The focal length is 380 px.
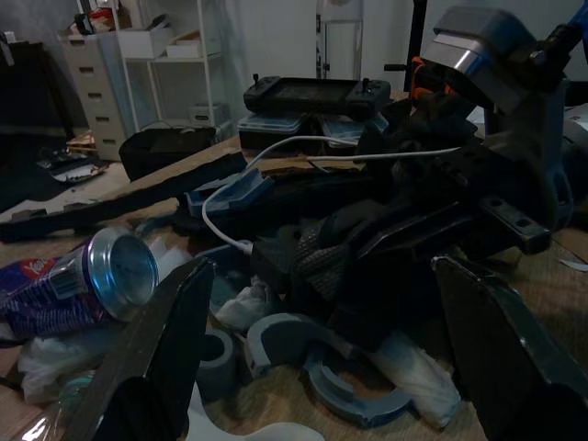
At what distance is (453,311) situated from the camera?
97 mm

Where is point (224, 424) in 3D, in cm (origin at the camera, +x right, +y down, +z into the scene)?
(-3.8, 10.6, 19.1)

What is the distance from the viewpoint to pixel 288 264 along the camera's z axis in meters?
0.219

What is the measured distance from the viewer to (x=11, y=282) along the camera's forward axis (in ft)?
0.734

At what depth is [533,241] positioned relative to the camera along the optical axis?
16.2 cm

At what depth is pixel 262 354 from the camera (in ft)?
0.607

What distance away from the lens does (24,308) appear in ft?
0.696

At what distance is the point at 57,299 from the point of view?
20.9cm

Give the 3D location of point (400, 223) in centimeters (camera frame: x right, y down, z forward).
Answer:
(5.5, 0.3, 20.1)

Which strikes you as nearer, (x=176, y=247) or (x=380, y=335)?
(x=380, y=335)

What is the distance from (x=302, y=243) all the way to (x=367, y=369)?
8.0cm

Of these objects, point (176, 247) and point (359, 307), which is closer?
point (359, 307)

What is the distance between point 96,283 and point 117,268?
0.017 meters

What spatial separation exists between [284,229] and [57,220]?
0.814 ft

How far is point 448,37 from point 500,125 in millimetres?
59

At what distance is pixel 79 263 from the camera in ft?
0.680

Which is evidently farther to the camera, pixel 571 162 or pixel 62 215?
pixel 62 215
